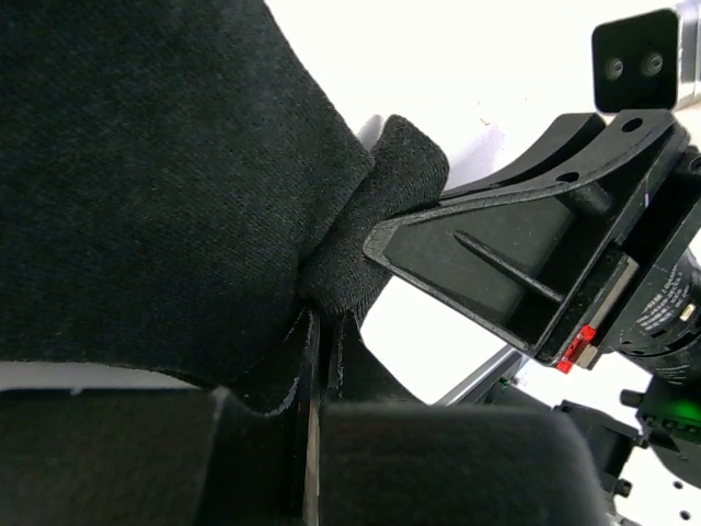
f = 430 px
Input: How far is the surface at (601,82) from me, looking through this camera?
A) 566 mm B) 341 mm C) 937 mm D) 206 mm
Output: D)
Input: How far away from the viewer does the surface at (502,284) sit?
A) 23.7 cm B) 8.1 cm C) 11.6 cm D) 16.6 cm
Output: D)
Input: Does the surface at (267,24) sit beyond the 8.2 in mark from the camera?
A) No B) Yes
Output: A)
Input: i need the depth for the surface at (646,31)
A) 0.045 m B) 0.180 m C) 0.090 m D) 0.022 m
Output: B)
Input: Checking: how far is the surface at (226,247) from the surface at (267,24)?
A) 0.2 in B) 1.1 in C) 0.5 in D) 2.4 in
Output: D)
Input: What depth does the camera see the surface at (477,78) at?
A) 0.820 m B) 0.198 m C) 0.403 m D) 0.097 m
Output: B)
